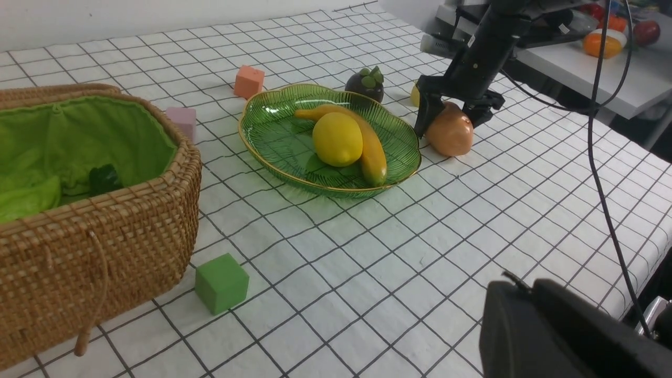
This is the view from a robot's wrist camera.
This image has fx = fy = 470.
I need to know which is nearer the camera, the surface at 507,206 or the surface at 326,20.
The surface at 507,206

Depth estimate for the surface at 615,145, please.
0.918 meters

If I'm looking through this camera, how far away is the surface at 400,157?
0.676 meters

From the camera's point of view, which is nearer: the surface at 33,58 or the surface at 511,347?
The surface at 511,347

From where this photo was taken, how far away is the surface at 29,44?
0.736 meters

